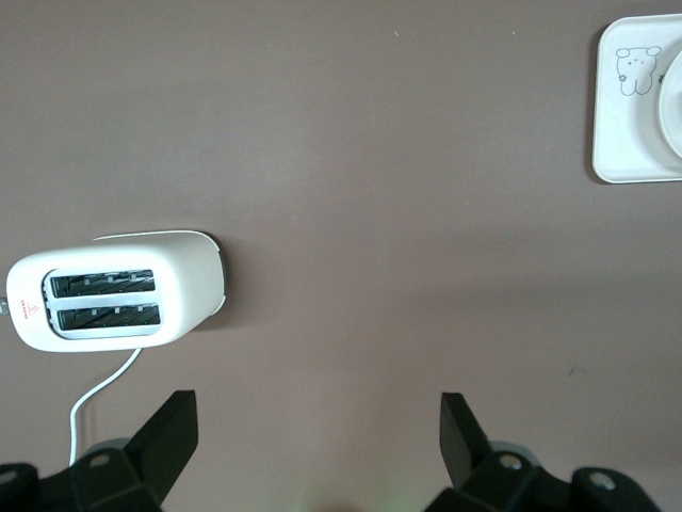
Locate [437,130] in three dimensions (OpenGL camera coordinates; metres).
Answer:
(0.135, 0.188, -0.597)

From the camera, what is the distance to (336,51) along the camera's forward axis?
0.58m

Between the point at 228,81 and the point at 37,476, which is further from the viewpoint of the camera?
the point at 228,81

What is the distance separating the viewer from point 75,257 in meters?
0.50

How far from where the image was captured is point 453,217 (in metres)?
0.61

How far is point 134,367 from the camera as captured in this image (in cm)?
67.4

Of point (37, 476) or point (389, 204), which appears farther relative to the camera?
point (389, 204)

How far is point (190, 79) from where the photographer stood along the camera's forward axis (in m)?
0.60

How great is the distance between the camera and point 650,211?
60.3 centimetres

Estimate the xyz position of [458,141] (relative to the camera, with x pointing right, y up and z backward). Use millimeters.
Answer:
(166, 173, -598)

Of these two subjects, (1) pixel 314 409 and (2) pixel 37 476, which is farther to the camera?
(1) pixel 314 409

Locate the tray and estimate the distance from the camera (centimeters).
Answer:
(624, 129), 58.3 centimeters

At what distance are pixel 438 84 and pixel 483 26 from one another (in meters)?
0.10

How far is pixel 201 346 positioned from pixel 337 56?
0.49 meters

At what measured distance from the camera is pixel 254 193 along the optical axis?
62.1 centimetres

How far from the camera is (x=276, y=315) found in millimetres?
650

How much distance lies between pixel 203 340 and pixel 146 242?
202 millimetres

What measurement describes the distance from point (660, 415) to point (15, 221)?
1.06 metres
